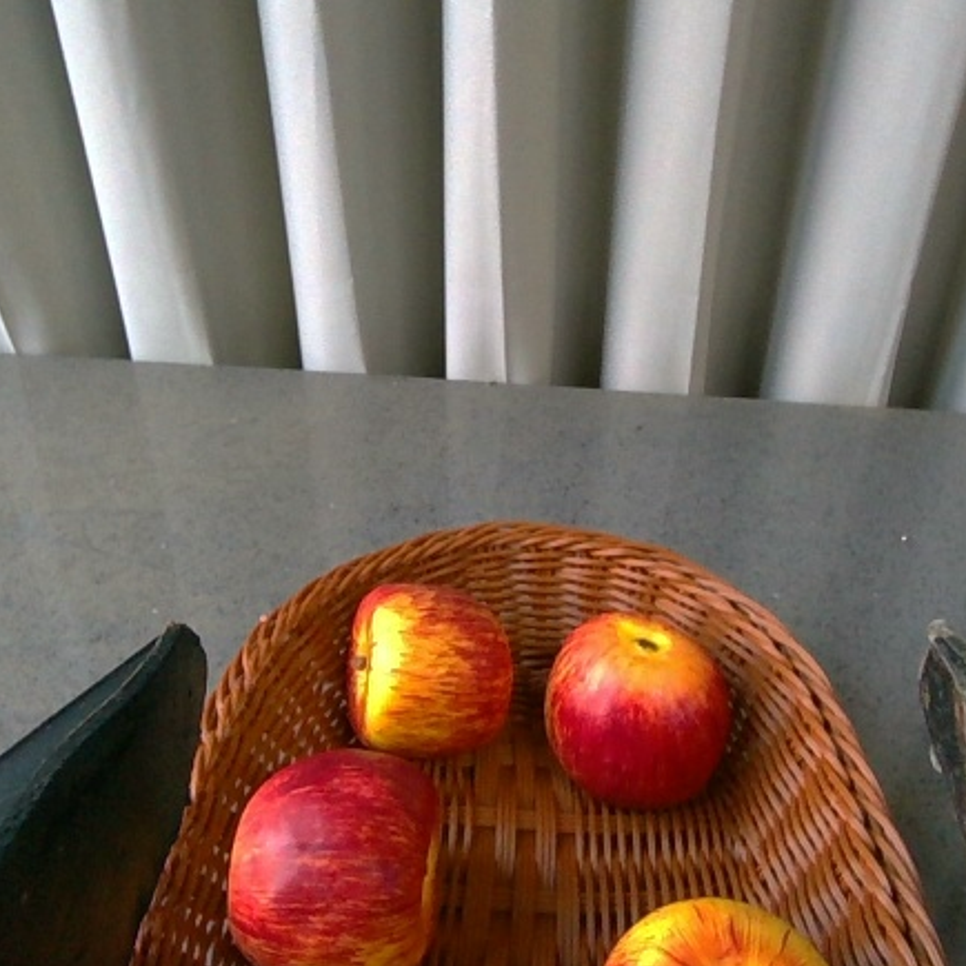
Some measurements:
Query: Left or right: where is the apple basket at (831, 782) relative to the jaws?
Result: right
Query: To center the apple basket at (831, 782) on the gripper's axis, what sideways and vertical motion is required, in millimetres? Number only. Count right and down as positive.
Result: [112, 170]
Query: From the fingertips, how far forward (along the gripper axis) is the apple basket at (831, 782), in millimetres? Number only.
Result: 127
